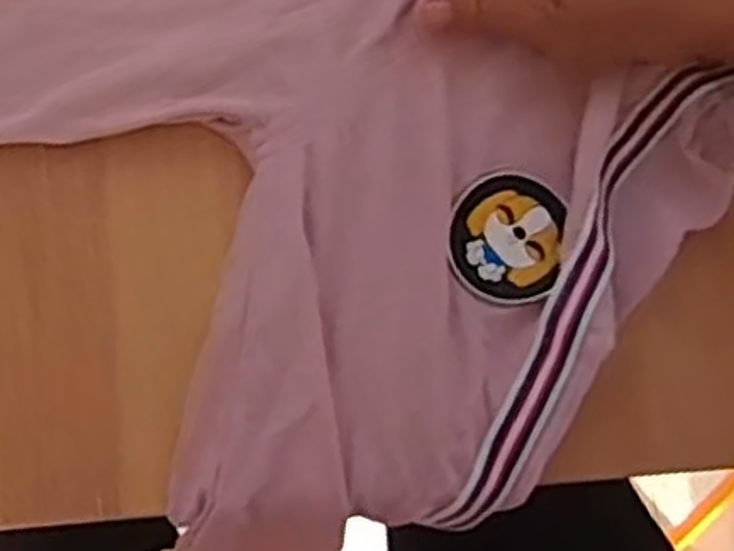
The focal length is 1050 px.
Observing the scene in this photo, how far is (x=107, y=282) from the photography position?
0.371m

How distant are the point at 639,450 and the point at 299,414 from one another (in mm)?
123

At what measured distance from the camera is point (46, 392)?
363mm

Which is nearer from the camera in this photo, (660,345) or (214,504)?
(214,504)

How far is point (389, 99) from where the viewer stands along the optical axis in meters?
0.385

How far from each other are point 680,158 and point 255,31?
16.4 centimetres

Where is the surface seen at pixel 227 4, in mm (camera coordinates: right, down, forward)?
(-53, -103, 390)

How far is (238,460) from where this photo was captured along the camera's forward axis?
360 mm

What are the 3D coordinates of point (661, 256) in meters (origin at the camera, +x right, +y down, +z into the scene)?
(0.105, -0.007, 0.387)

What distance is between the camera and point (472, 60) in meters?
0.393

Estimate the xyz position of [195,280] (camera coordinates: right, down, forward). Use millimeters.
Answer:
(-62, 2, 377)

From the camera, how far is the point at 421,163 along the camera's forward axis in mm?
385

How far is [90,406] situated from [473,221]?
0.504ft

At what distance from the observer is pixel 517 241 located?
1.280ft

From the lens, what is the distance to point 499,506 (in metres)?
0.374

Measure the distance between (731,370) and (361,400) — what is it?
5.44 inches

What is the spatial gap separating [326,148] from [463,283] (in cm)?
7.0

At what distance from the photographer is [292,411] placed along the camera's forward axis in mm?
361

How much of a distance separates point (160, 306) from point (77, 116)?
7.6cm
